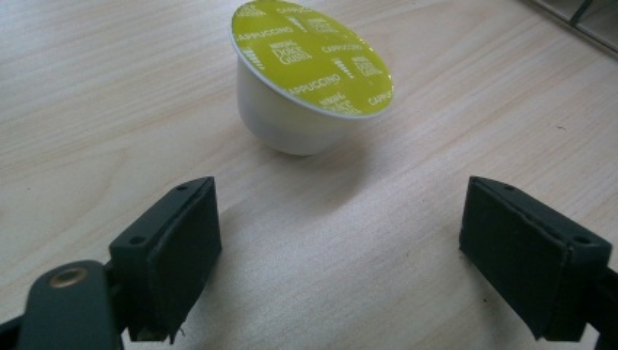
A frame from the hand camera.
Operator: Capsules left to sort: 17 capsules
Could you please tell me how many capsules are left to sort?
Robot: 17 capsules
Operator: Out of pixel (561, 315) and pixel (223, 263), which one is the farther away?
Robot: Pixel (223, 263) is more distant.
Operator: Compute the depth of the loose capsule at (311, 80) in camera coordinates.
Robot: Depth: 8.7 centimeters.
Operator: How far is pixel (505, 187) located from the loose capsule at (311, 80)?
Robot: Roughly 5.7 centimeters in a straight line.
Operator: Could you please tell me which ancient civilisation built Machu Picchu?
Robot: The Inca
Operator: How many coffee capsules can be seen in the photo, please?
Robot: One
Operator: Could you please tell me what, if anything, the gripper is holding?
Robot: Nothing
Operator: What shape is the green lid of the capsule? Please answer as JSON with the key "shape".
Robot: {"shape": "round"}
